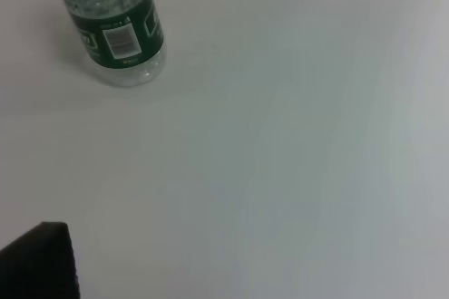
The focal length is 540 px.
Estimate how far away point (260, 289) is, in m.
0.340
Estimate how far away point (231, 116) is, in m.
0.421
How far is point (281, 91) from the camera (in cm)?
43.4
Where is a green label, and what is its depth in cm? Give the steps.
Location: (124, 39)
Edges: (78, 30), (153, 2)
Size in pixels = sqrt((153 - 78)^2 + (30 - 2)^2) = 80 px
Physical size ≈ 5.5 cm
Distance = focal length * physical size / size in pixels = 540 * 5.5 / 80 = 37.1 cm
